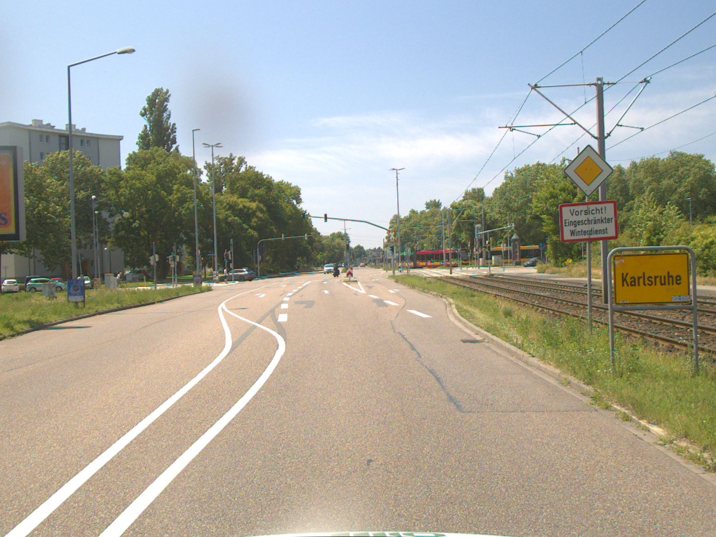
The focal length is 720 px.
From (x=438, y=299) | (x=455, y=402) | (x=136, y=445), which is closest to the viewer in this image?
(x=136, y=445)

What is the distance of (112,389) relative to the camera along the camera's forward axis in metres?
9.37

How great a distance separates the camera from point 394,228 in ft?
249

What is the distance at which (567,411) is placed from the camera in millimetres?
7639

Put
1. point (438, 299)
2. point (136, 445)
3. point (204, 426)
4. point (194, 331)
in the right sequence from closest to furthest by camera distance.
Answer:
point (136, 445)
point (204, 426)
point (194, 331)
point (438, 299)

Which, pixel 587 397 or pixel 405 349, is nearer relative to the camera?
pixel 587 397

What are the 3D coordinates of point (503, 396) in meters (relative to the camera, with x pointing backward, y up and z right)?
(-8.42, -1.42, 1.69)

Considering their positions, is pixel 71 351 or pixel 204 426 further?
pixel 71 351

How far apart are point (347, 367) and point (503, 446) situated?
498 cm

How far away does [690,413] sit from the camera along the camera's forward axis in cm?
682

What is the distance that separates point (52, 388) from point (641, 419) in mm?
7346

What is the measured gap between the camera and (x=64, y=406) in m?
8.21

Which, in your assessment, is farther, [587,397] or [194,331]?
[194,331]

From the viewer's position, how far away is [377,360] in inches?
461

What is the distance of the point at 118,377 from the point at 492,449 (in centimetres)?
648

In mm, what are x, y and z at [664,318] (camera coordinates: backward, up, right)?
(-17382, -1152, 7327)

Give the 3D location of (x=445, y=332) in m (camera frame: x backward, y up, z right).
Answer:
(-15.96, -1.35, 1.93)

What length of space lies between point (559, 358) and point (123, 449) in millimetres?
6414

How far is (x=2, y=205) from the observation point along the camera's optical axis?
73.4 ft

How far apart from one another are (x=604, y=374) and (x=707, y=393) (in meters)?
1.77

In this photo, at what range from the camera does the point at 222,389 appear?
9.02 m

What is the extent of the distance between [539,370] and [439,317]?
9516mm

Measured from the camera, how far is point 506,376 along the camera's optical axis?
989 centimetres
